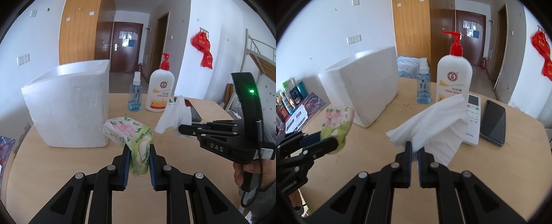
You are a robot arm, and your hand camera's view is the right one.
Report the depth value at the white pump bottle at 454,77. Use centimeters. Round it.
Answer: 20 centimeters
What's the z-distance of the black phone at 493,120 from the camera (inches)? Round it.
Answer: 9 inches
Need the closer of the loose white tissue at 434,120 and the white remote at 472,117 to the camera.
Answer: the loose white tissue
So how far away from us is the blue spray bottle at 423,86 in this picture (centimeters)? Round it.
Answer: 27 centimeters
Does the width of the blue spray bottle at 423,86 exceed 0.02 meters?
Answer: yes
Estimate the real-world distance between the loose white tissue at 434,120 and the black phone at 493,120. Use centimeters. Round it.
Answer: 22 centimeters
